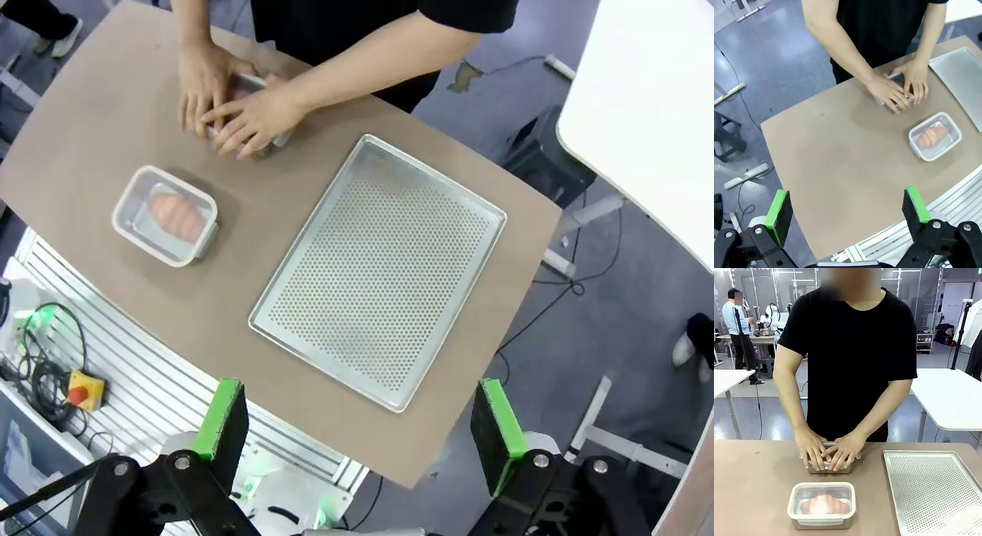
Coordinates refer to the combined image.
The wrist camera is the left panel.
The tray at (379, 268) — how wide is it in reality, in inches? I'd say 12.2 in.
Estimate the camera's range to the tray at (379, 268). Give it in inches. Estimated at 27.3 in.
